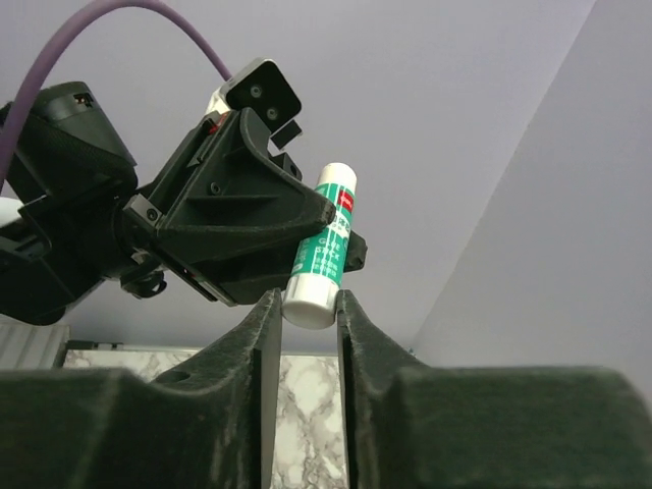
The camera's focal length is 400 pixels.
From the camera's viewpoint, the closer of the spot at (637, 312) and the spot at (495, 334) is the spot at (637, 312).
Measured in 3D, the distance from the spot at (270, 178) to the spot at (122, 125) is 48.1 cm.
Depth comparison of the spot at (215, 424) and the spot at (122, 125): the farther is the spot at (122, 125).
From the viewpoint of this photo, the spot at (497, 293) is 79.0 cm away.
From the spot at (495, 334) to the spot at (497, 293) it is 8.0 cm.
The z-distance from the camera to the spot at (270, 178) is 18.9 cm.
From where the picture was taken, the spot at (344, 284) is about 84.1 cm away.
